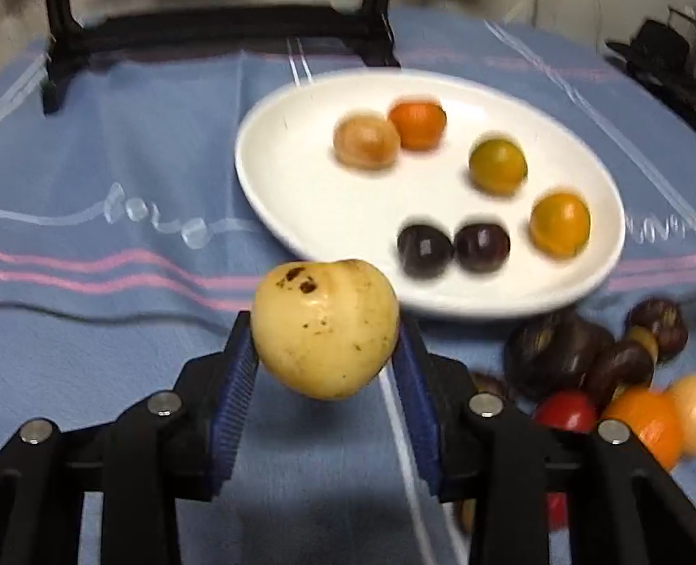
[request] hey which is further back, the white oval plate near (294, 178) or the pale yellow fruit near (324, 328)
Answer in a sentence.
[reply] That would be the white oval plate.
[request] Tell me the distance between the camera and the spot at pixel (85, 183). Tell me briefly.
[reply] Looks like 244 millimeters.
[request] Estimate the true distance between the spot at pixel (239, 157) and the white oval plate near (294, 178). Tell me briefly.
[reply] About 46 millimeters apart.
[request] How far is the spot at pixel (576, 254) from where the picture was taken? Answer in a sentence.
[reply] It's roughly 234 millimeters from the lens.
[request] Please compute the straight-line distance between the spot at pixel (513, 312) and the pale yellow fruit near (324, 328). Tell me briefly.
[reply] Approximately 114 millimeters.
[request] Quick one: depth of the spot at pixel (528, 377)? Tell me briefly.
[reply] Close to 183 millimeters.
[request] What distance separates the spot at pixel (513, 312) from the camera? Tell me briefly.
[reply] 183 millimeters.
